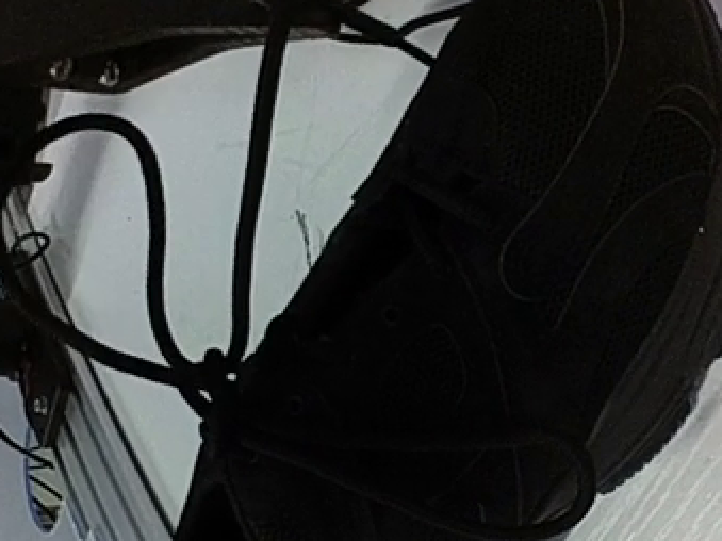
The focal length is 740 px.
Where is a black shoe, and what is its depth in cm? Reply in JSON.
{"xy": [510, 322], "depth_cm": 16.7}
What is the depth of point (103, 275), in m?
0.49
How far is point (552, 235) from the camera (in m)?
0.16
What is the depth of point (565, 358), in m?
0.17
